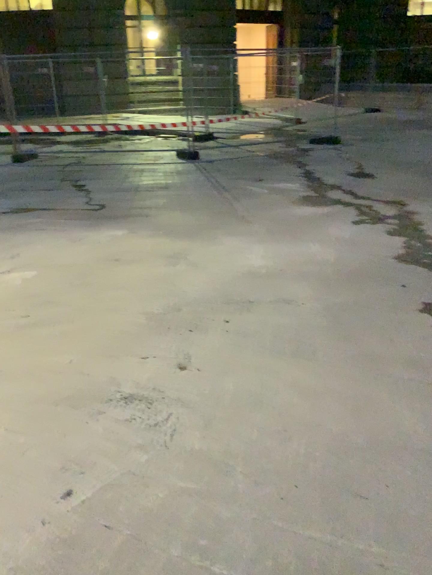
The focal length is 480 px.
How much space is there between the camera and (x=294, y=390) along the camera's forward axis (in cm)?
238

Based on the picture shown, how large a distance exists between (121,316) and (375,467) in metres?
1.87

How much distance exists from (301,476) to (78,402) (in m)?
1.10

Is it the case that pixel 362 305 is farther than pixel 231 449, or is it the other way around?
pixel 362 305

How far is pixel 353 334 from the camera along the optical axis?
9.51ft

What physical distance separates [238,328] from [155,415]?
37.5 inches

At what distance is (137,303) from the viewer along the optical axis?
3375 millimetres

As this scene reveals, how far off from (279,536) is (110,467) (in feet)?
2.33

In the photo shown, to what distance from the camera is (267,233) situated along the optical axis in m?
4.83

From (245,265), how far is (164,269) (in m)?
0.68

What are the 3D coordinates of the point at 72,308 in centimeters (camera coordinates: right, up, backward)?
(-99, -18, -332)

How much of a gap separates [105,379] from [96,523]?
899 mm

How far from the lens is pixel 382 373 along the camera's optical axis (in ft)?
8.27

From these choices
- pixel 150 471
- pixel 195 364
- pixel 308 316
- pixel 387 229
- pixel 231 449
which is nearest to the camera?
pixel 150 471

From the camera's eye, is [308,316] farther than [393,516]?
Yes

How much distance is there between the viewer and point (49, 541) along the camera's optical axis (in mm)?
1607

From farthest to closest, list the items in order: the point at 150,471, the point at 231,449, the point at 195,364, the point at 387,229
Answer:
the point at 387,229, the point at 195,364, the point at 231,449, the point at 150,471

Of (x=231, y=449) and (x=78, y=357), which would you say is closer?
(x=231, y=449)

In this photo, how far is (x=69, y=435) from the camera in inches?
82.2

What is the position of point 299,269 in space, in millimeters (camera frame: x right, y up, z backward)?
(687, 95, -3898)

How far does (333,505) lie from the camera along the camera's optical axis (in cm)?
174

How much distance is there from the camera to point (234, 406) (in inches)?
89.4

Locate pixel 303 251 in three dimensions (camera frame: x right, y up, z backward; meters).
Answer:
(0.80, 0.27, -4.30)
